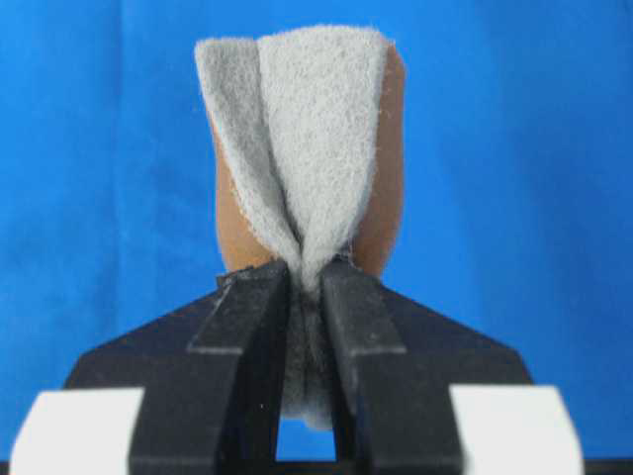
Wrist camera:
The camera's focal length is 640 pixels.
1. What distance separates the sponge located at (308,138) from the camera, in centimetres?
16
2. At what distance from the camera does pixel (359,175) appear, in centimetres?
16
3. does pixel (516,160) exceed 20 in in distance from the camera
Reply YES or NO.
NO
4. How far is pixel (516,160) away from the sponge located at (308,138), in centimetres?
20
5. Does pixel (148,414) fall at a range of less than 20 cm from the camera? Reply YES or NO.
YES
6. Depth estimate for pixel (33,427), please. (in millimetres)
70
